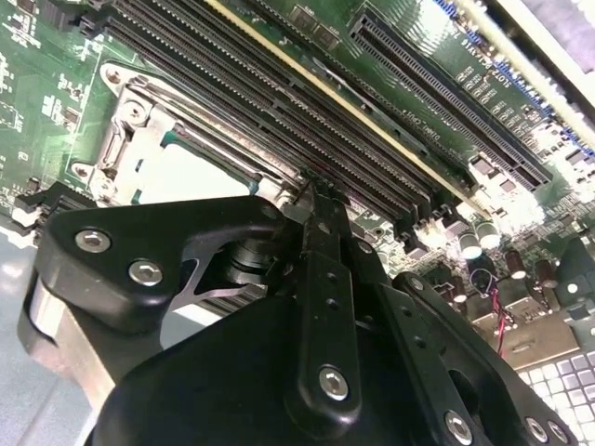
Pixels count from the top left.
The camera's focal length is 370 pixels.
**Question:** Does the camera see pixel (x=528, y=309) at a greater distance than the cpu cover at (x=140, y=121)?
Options: No | Yes
**Answer:** Yes

**Question:** closer one? pixel (x=25, y=19) / pixel (x=136, y=321)
Options: pixel (x=136, y=321) | pixel (x=25, y=19)
**Answer:** pixel (x=136, y=321)

**Question:** From where this photo was taken, how far away is pixel (x=442, y=323)?
Options: 17.7 centimeters | 3.5 centimeters | 6.0 centimeters | 10.3 centimeters
**Answer:** 10.3 centimeters

**Question:** In this picture, how far from the camera is pixel (x=20, y=235)?
Options: 8.7 centimeters | 18.0 centimeters | 37.2 centimeters
**Answer:** 18.0 centimeters

**Question:** i need the depth for pixel (x=134, y=55)
Options: 12.9 centimeters | 25.6 centimeters
**Answer:** 12.9 centimeters

**Question:** Give me the direct distance from the cpu cover at (x=140, y=121) to pixel (x=134, y=55).
**Answer:** 2.3 centimeters

**Question:** Can you tell how far pixel (x=362, y=99) is from the camera?
Options: 21.4 centimeters | 61.4 centimeters | 12.6 centimeters | 36.3 centimeters
**Answer:** 12.6 centimeters

